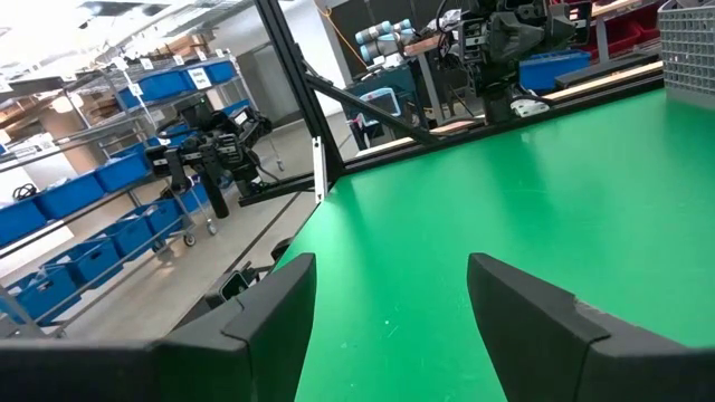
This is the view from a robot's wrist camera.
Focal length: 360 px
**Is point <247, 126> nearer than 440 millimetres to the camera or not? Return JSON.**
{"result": false}

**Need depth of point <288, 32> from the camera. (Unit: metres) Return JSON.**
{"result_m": 0.726}

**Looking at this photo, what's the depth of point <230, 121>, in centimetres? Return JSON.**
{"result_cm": 85.3}

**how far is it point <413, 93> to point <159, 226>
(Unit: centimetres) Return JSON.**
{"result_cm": 258.9}

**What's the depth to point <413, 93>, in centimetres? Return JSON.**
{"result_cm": 269.9}

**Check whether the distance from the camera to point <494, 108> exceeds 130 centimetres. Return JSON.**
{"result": false}

